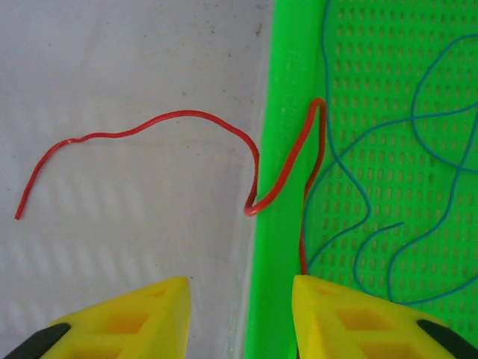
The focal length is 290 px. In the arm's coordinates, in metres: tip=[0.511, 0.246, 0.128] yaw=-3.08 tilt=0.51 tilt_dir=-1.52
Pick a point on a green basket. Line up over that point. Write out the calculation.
Green basket: at (382, 44)
Spot straight below the gripper: (238, 240)
Offset right in the image ≈ 0.097 m
Offset up in the image ≈ 0.128 m
Image right, in the arm's axes = (cos(yaw), sin(yaw)) = (cos(-3.08), sin(-3.08)) = (-0.998, -0.062)
Image up, in the arm's axes = (-sin(yaw), cos(yaw)) = (0.062, -0.998)
Move = offset right * image right + offset up * image up = 0.097 * (-0.998, -0.062) + 0.128 * (0.062, -0.998) = (-0.089, -0.134) m
Goal = tip + move = (0.511, 0.246) + (-0.089, -0.134) = (0.422, 0.112) m
Distance to move = sqrt((-0.089)^2 + (-0.134)^2) = 0.161 m
Lined up already (within 0.02 m)? 0.161 >= 0.02, so no
